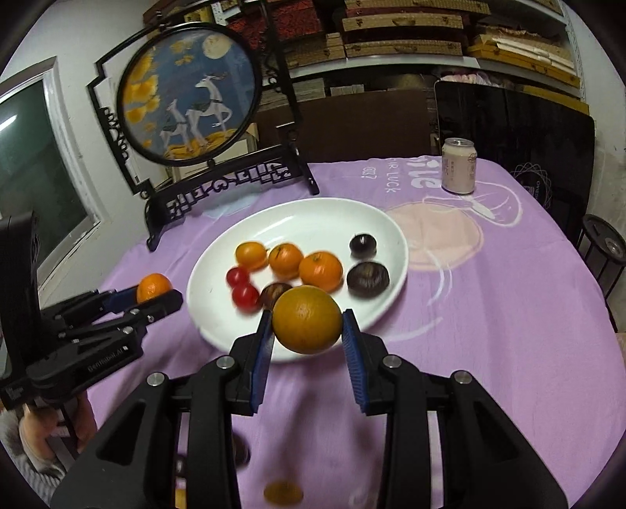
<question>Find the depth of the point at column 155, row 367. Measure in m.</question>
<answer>Estimated at 0.214 metres.</answer>
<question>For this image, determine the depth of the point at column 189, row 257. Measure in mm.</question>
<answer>Roughly 376 millimetres.</answer>
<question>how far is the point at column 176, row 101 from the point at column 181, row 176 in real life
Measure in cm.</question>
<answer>About 111.0 centimetres, straight-line.</answer>
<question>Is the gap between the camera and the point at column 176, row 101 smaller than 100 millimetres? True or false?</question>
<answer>false</answer>
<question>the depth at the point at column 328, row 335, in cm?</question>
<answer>11.1 centimetres from the camera.</answer>
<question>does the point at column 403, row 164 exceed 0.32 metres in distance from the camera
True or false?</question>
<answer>true</answer>
